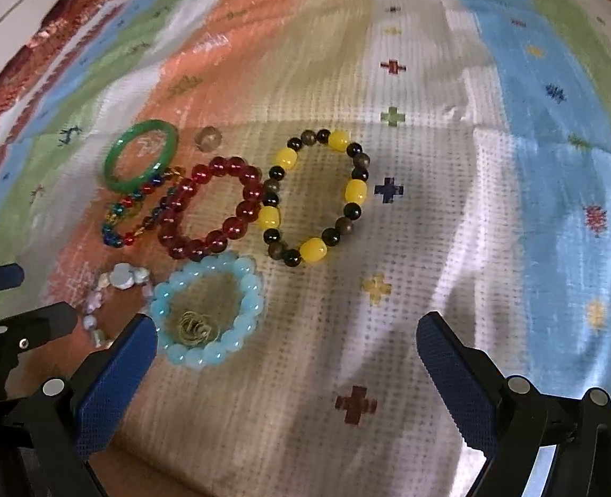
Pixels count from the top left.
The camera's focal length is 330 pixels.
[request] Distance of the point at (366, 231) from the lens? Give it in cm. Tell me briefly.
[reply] Roughly 17.3 cm from the viewpoint.
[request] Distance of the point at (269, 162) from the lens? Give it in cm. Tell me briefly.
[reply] Roughly 20.5 cm from the viewpoint.
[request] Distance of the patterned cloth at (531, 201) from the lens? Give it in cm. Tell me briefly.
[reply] Roughly 15.8 cm from the viewpoint.
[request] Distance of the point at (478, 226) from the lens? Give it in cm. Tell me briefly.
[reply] Roughly 16.0 cm from the viewpoint.
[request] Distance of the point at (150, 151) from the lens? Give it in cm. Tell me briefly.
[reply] Roughly 23.7 cm from the viewpoint.
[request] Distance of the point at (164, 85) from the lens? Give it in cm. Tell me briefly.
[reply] Roughly 27.4 cm from the viewpoint.
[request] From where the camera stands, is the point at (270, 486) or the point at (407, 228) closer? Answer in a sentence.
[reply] It looks like the point at (270, 486) is nearer.
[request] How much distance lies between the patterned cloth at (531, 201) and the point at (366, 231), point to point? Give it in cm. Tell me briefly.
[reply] About 10.4 cm apart.
